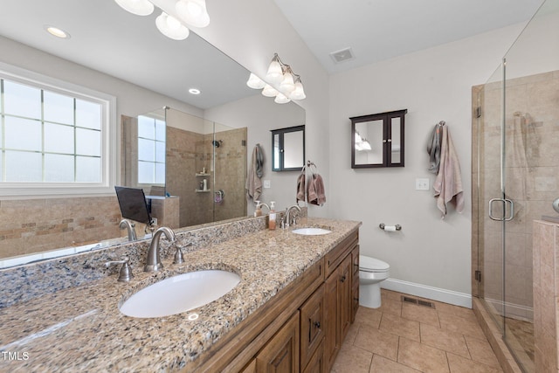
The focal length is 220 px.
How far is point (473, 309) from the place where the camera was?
201 cm

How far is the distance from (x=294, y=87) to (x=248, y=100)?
1.58 ft

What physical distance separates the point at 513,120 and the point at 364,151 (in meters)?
1.16

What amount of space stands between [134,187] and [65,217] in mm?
231

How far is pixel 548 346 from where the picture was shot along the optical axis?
959 mm

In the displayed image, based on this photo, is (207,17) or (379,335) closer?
(207,17)

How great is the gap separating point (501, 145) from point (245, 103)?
202 centimetres

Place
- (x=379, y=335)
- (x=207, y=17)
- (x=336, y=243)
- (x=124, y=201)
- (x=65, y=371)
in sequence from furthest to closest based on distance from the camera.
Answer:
(x=379, y=335)
(x=336, y=243)
(x=207, y=17)
(x=124, y=201)
(x=65, y=371)

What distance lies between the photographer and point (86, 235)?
2.46 ft

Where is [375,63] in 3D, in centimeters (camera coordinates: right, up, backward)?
(109, 140, -246)

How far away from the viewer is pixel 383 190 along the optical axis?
2.42m

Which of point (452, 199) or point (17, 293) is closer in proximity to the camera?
point (17, 293)

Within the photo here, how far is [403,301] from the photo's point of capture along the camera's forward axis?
217 centimetres

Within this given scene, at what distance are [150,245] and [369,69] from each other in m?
2.75

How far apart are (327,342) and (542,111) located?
6.49 feet

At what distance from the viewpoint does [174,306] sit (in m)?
0.74

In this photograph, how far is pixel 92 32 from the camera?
75 cm

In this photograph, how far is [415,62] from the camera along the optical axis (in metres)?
2.27

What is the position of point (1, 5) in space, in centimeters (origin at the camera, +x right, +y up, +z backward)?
(-73, 47, -57)

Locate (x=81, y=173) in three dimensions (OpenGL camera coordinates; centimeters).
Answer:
(-65, 4, -71)

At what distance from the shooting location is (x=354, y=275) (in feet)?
5.67

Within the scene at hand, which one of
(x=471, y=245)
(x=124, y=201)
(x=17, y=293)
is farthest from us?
(x=471, y=245)
